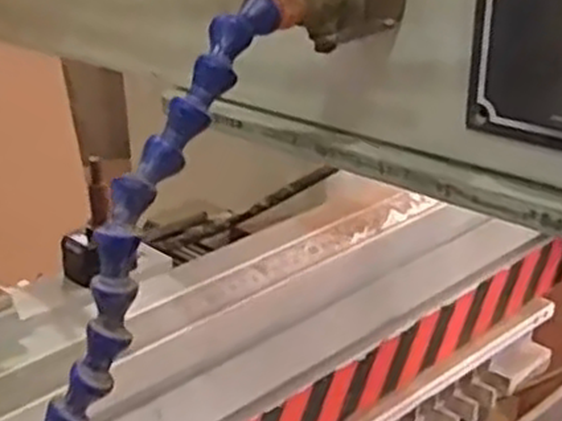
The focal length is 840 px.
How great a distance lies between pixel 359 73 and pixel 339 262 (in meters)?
0.277

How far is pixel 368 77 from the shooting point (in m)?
0.367

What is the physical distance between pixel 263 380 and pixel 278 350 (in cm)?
2.5

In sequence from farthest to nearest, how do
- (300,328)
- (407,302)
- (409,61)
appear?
(407,302) → (300,328) → (409,61)

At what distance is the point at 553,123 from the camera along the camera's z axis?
300 millimetres

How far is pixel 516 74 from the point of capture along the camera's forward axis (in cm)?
30.9

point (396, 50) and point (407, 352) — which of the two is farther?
point (407, 352)

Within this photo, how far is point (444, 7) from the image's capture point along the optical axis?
0.327m

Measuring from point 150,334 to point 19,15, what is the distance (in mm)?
246

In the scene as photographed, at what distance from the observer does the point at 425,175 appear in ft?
1.122

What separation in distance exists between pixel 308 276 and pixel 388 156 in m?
0.257

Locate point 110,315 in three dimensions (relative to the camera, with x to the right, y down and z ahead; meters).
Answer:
(-0.056, 0.035, 0.271)

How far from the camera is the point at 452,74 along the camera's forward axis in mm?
332

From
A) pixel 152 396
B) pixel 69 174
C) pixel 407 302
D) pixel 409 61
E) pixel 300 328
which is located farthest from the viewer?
pixel 69 174

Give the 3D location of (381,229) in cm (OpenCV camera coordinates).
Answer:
(7.8, 1.5, 66.2)

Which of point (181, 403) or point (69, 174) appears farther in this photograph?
point (69, 174)

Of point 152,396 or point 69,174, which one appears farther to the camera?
point 69,174

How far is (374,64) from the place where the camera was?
0.361 m

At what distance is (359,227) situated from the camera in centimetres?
65.2

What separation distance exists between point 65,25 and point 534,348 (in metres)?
0.642

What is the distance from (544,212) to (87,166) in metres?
0.568

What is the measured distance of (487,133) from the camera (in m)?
0.328

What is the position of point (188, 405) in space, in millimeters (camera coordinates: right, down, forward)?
(-63, 132, 559)
